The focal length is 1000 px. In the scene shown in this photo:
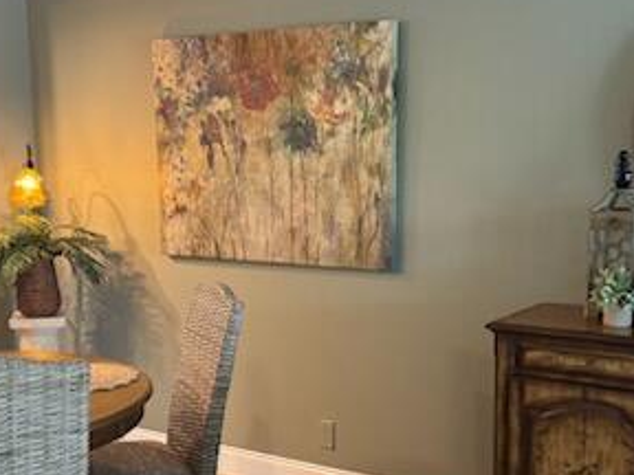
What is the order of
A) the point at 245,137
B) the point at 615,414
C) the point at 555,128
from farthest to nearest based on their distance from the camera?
the point at 245,137 → the point at 555,128 → the point at 615,414

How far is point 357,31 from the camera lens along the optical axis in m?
3.89

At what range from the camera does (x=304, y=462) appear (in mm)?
4272

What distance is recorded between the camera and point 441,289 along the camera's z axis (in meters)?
3.82

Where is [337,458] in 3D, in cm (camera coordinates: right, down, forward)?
(9, 94, 418)

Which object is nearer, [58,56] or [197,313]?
[197,313]

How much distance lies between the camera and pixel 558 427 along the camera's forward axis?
311 cm

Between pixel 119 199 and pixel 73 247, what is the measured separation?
0.35m

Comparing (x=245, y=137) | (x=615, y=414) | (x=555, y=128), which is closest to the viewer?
(x=615, y=414)

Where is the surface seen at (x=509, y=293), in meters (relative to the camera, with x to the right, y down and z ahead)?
(0.71, 0.21, 3.67)

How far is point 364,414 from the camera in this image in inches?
160

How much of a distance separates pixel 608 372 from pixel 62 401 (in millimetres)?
1650

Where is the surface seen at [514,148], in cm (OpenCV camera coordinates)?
(71, -32, 362)

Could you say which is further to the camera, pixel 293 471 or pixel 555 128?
pixel 293 471

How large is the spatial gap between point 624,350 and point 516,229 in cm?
80

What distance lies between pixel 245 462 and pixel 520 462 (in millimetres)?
1626

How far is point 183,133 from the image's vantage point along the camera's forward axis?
14.5 feet

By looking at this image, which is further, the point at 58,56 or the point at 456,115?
the point at 58,56

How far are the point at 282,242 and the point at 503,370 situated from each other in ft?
4.29

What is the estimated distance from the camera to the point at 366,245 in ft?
13.0

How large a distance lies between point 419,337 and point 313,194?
72cm

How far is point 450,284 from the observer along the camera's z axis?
380cm

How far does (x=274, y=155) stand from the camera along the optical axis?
415cm
